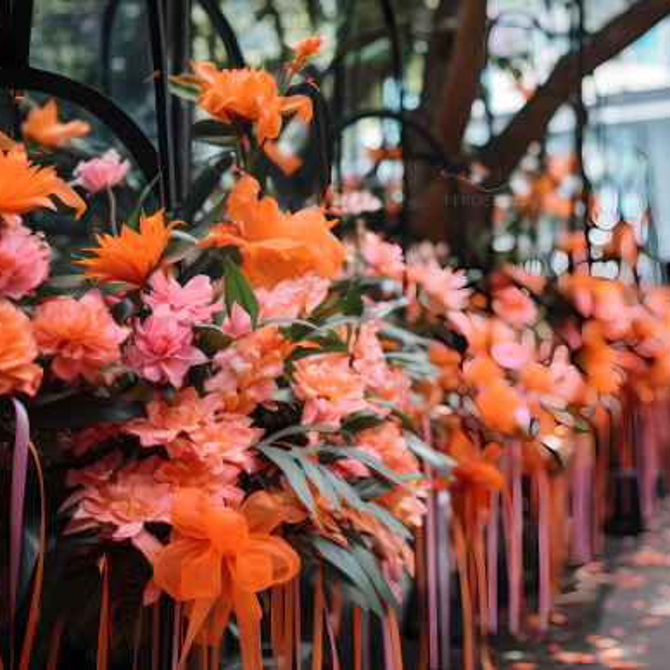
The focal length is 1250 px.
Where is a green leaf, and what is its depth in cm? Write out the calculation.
Location: (83, 411)
Edge pixels: (31, 417), (144, 406)
Span in pixels = sqrt((144 - 31)^2 + (417 - 406)^2) = 114 px
True span: about 9.4 cm
Depth = focal length * true span / span in pixels = 1250 * 9.4 / 114 = 103.1 cm
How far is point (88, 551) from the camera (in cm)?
105.7
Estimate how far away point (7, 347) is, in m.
0.983
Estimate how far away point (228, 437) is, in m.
1.073
